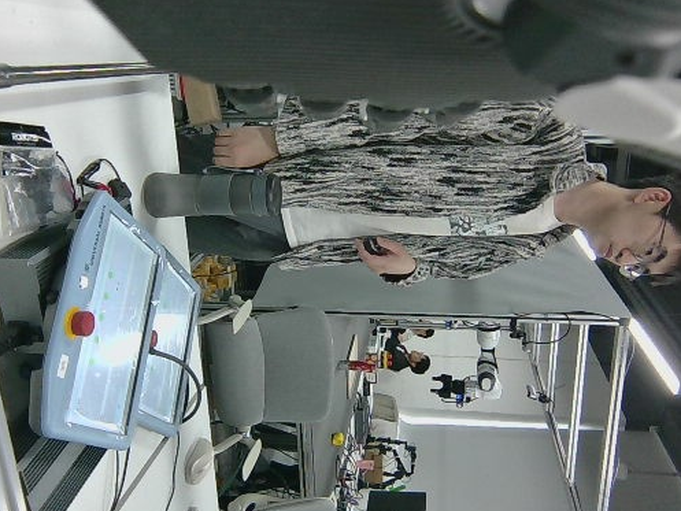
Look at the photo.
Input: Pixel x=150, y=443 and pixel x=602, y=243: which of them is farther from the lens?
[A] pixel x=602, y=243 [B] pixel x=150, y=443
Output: A
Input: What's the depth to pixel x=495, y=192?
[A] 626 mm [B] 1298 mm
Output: B
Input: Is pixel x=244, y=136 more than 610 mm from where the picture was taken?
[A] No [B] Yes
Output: B
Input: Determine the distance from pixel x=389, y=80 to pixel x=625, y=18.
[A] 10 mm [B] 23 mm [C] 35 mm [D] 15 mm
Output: C
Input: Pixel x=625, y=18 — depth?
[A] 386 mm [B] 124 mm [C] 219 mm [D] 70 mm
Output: D
